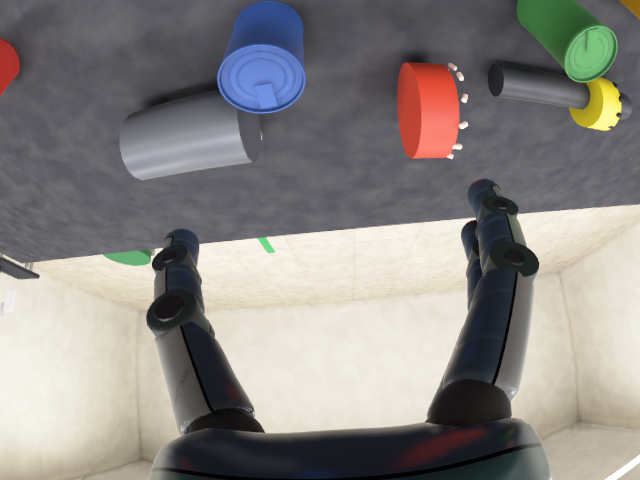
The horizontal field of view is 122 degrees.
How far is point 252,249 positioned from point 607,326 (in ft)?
19.266

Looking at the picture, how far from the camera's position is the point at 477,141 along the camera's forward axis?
15.37 inches

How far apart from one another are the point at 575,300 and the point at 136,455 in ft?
30.595

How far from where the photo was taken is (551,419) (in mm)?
3820

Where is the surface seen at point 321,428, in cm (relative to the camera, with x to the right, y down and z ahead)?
(2.5, 319.7, 440.5)

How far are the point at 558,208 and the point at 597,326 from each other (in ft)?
18.477

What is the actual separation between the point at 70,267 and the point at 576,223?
21.145ft

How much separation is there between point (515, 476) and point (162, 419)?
6.541m

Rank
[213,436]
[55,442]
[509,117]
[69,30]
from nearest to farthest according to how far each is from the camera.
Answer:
[213,436] < [69,30] < [509,117] < [55,442]

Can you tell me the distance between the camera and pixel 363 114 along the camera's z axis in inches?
13.62

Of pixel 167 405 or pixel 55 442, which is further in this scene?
pixel 167 405

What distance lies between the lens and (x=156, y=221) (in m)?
0.553

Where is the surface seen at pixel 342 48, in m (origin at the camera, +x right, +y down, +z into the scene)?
(0.023, -0.192, 0.258)

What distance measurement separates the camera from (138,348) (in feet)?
17.098

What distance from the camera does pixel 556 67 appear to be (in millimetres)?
247

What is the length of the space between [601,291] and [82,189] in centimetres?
636.1

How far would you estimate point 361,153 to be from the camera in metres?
0.416

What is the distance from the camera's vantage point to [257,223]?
23.44 inches

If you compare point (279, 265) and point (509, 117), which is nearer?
point (509, 117)

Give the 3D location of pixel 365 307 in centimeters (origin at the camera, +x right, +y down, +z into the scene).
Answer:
(80.6, 119.6, 518.8)

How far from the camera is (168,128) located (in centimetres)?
25.4

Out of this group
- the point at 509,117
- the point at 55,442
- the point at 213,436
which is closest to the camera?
the point at 213,436

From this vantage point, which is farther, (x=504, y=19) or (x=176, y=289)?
(x=504, y=19)
